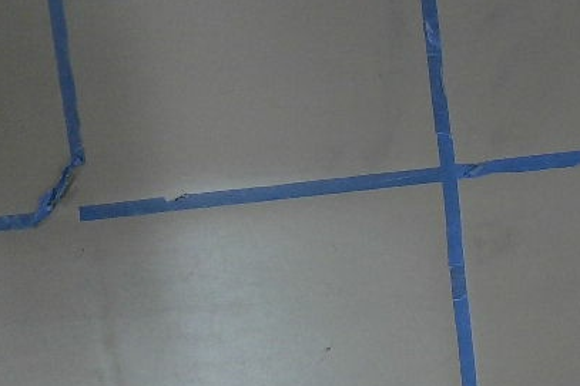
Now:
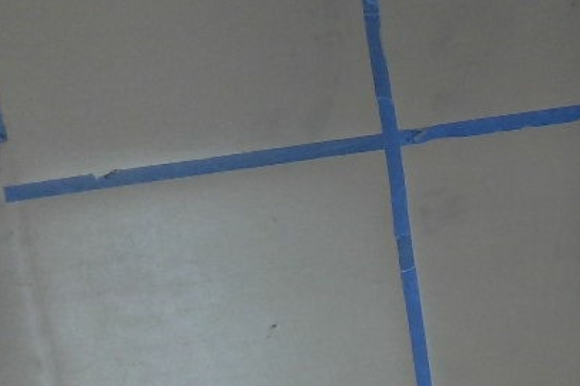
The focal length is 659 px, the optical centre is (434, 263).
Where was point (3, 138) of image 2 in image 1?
[82, 161]
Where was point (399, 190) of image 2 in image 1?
[455, 221]
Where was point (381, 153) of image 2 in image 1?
[438, 185]
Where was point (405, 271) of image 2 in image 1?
[457, 300]
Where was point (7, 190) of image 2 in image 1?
[82, 209]
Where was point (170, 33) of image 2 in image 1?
[244, 67]
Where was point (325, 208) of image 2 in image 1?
[383, 237]
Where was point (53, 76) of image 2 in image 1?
[133, 104]
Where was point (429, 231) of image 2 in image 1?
[482, 262]
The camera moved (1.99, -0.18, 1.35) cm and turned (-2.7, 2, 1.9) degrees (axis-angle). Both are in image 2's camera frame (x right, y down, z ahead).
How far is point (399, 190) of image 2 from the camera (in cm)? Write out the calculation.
In image 1: (455, 221)
Lens distortion: small
Without the rotation = (455, 221) rotated by (2.7, -2, -1.9) degrees = (430, 189)
Parallax in x = 430 - 399 = 31 px
Pixels from centre = 430 - 434 = -4 px
Depth = (focal length × move right - pixels from centre × move ahead) / parallax = (659 × 1.99 - (-4) × 1.35) / 31 = (1311.41 - (-5.4)) / 31 = 1316.81 / 31 = 42.5 cm
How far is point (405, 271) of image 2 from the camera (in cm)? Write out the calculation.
In image 1: (457, 300)
Lens distortion: small
Without the rotation = (457, 300) rotated by (2.7, -2, -1.9) degrees = (435, 268)
Parallax in x = 435 - 405 = 30 px
Pixels from centre = 435 - 434 = 1 px
Depth = (focal length × move right - pixels from centre × move ahead) / parallax = (659 × 1.99 - 1 × 1.35) / 30 = (1311.41 - 1.35) / 30 = 1310.06 / 30 = 43.7 cm
